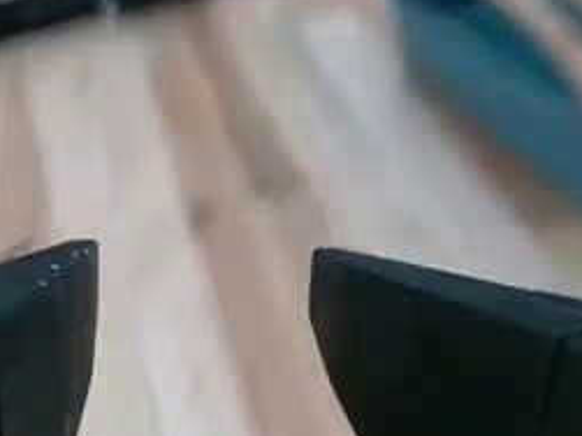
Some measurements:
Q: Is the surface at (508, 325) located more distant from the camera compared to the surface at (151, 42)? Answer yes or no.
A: no
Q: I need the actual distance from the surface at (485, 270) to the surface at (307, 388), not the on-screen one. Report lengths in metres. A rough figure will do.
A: 0.12 metres
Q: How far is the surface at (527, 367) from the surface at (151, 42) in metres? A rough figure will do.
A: 0.59 metres
